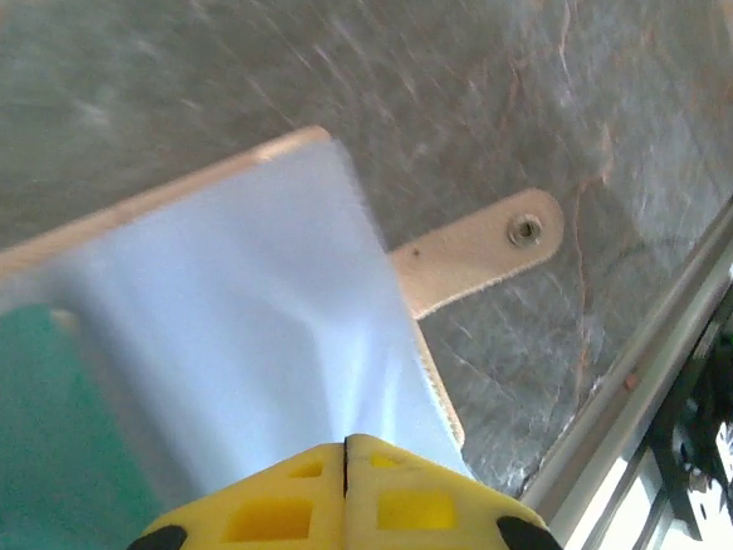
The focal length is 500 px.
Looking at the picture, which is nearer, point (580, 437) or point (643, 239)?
point (580, 437)

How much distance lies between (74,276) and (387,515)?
73 millimetres

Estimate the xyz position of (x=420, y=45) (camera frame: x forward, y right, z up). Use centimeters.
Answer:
(17.2, 1.9, 7.9)

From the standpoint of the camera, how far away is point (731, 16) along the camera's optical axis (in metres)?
0.462

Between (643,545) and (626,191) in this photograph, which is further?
(626,191)

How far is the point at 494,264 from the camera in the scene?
177 millimetres

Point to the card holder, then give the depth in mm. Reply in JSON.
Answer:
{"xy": [243, 342], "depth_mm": 112}

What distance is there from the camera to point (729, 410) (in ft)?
0.937

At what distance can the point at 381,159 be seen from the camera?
15.3 cm

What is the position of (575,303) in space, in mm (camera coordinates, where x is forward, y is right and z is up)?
(218, 91, -13)

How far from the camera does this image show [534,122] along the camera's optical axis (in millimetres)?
216

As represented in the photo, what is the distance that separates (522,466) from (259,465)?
10.8cm

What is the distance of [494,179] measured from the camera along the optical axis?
0.191 metres

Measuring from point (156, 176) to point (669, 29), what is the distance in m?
0.386

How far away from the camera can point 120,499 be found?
8.7 centimetres

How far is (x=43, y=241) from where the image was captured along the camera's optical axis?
0.091m

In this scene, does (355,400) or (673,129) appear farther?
(673,129)

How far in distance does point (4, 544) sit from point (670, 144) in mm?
378

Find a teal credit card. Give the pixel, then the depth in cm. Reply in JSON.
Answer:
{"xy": [15, 444], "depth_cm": 7.7}
